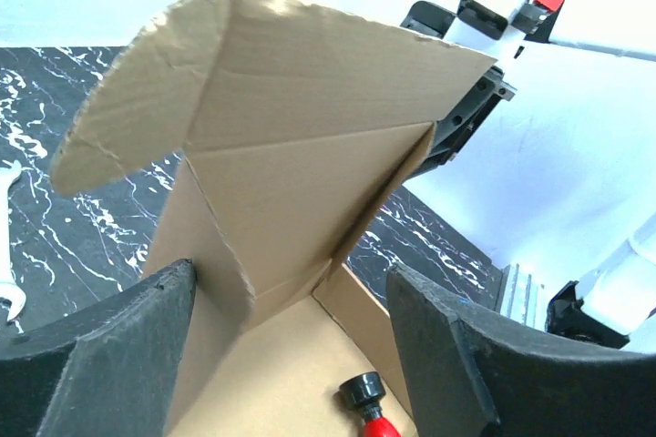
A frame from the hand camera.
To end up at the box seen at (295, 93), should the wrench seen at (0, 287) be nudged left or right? right
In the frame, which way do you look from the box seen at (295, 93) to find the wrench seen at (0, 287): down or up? down
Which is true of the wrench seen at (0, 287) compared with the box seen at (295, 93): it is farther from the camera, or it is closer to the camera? farther
